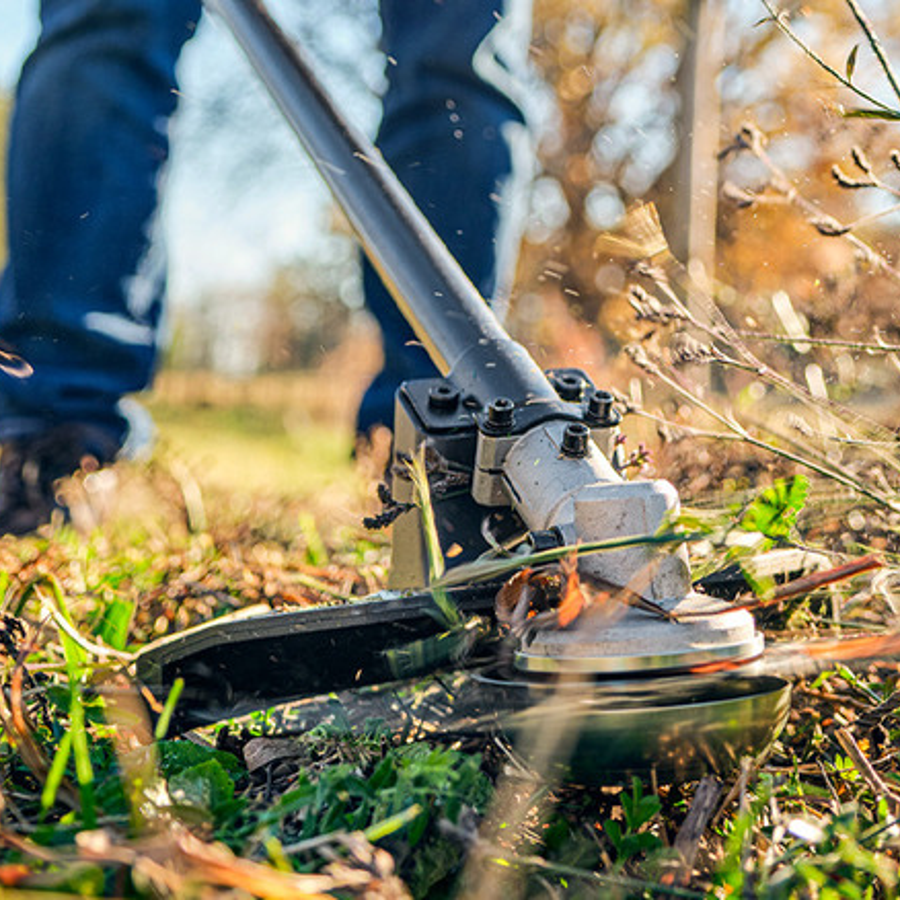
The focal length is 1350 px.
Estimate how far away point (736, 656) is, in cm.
57.3
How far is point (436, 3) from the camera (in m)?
1.216
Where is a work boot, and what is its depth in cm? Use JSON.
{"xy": [46, 479], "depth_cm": 119.9}
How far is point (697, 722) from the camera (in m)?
0.553
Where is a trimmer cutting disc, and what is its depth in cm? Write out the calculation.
Location: (638, 722)
Edge pixels: (498, 722), (781, 726)
Size in pixels = sqrt((781 - 498)^2 + (726 - 722)^2) = 283 px
True size: about 11.7 cm
Distance = focal length * true size / size in pixels = 1350 * 11.7 / 283 = 55.8 cm
